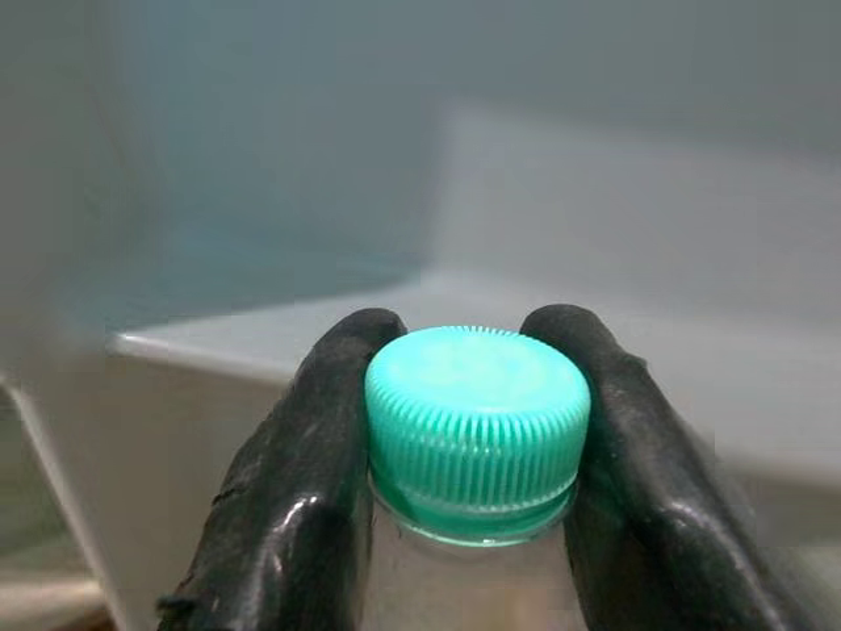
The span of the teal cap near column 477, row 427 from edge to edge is 2.8 centimeters.
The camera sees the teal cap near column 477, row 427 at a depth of 6.1 centimeters.
